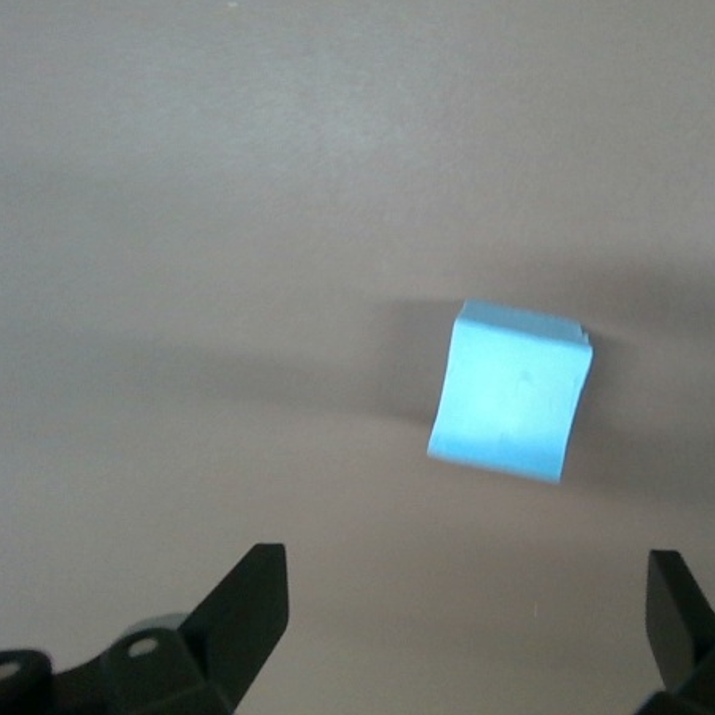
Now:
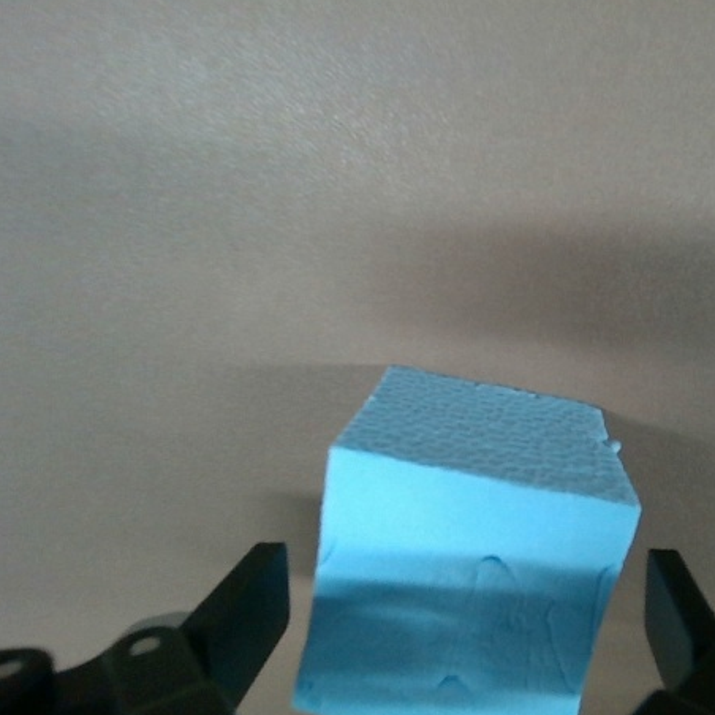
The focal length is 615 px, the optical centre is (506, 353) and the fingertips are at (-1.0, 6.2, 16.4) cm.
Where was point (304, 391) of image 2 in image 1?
[428, 315]
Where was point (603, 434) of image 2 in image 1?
[579, 329]
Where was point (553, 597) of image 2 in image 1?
[552, 394]
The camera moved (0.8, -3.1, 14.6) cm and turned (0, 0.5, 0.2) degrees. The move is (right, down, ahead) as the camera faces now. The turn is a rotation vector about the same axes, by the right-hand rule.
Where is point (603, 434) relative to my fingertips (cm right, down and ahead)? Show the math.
Same point in image 1: (579, 329)
Lens distortion: small
With the camera's turn undone = (579, 329) rotated by (0, -0.5, -0.2) degrees = (573, 329)
Shift in y = 329 - 434 = -105 px
Pixels from centre = 329 - 353 = -24 px
Depth = (focal length × move down - pixels from centre × move ahead) / shift = (615 × (-3.1) - (-24) × 14.6) / (-105) = (-1906.5 - (-350.4)) / (-105) = -1556.1 / (-105) = 14.8 cm
Right of the camera = (x - centre x) × depth / focal length = (603 - 506) × 14.8 / 615 = 2.3 cm
Down from the camera = (y - centre y) × depth / focal length = (434 - 353) × 14.8 / 615 = 1.9 cm
From the fingertips = (right, down, depth) - fingertips = (2.3, 1.9, 14.8) - (-1.0, 6.2, 16.4) = (3.3, -4.3, -1.6) cm
Between the fingers? no
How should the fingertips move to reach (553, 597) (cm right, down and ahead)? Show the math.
Same point in image 1: (552, 394)
Lens distortion: small
With the camera's turn undone = (552, 394) rotated by (0, -0.5, -0.2) degrees = (547, 394)
Shift in y = 394 - 597 = -203 px
Pixels from centre = 394 - 353 = 41 px
Depth = (focal length × move down - pixels from centre × move ahead) / shift = (615 × (-3.1) - 41 × 14.6) / (-203) = (-1906.5 - 598.6) / (-203) = -2505.1 / (-203) = 12.3 cm
Right of the camera = (x - centre x) × depth / focal length = (553 - 506) × 12.3 / 615 = 0.9 cm
Down from the camera = (y - centre y) × depth / focal length = (597 - 353) × 12.3 / 615 = 4.9 cm
From the fingertips = (right, down, depth) - fingertips = (0.9, 4.9, 12.3) - (-1.0, 6.2, 16.4) = (1.9, -1.3, -4.1) cm
Between the fingers? maybe
